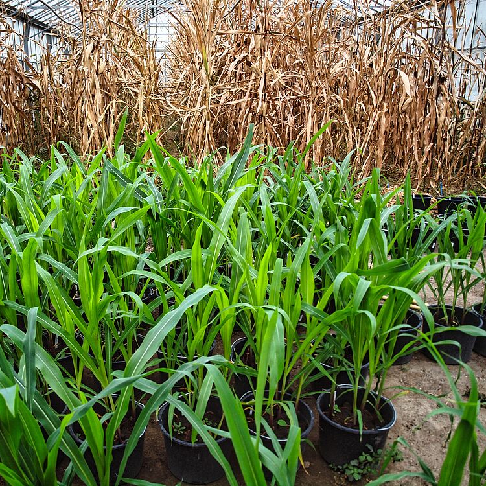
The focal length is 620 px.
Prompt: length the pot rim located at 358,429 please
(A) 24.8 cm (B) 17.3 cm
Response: (A) 24.8 cm

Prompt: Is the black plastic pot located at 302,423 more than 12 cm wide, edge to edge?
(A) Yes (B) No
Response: (A) Yes

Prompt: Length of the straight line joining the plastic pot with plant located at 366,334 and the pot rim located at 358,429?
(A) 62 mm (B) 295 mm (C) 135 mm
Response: (B) 295 mm

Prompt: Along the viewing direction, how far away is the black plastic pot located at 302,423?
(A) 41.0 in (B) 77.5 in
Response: (B) 77.5 in

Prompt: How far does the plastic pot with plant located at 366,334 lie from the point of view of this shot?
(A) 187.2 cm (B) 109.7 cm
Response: (A) 187.2 cm

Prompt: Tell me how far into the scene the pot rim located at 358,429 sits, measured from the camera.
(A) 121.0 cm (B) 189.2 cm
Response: (B) 189.2 cm

